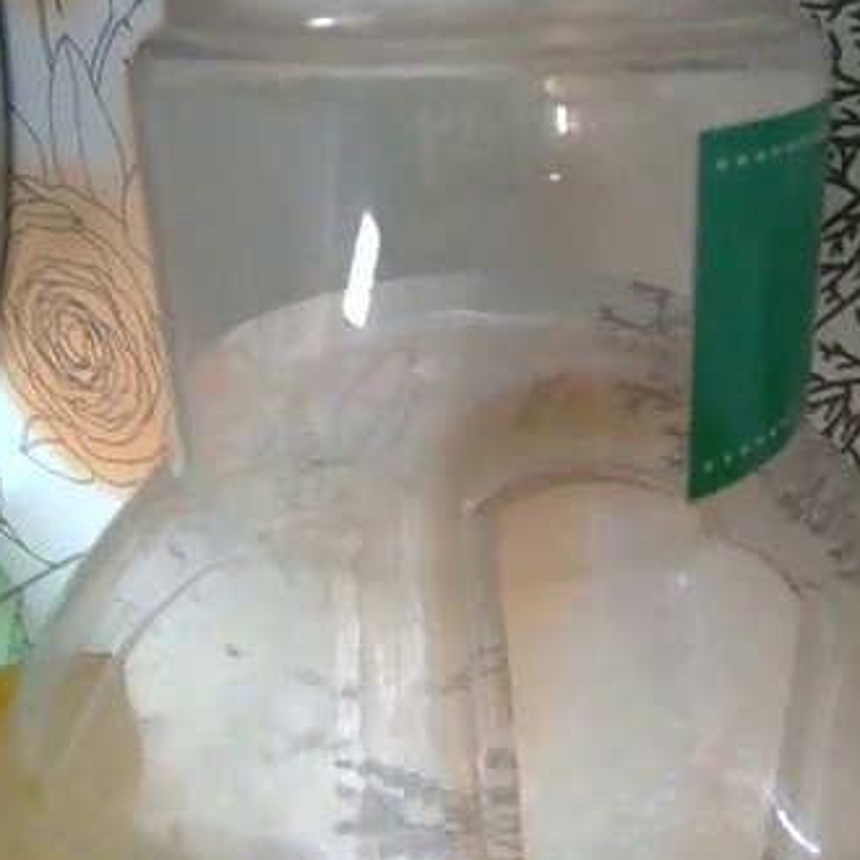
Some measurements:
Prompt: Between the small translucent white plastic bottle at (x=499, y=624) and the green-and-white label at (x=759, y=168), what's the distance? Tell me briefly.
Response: Estimated: 4.0 centimetres.

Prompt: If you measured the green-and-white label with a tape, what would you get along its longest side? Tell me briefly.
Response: around 2.8 centimetres

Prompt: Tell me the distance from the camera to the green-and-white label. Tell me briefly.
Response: Roughly 7.9 centimetres.

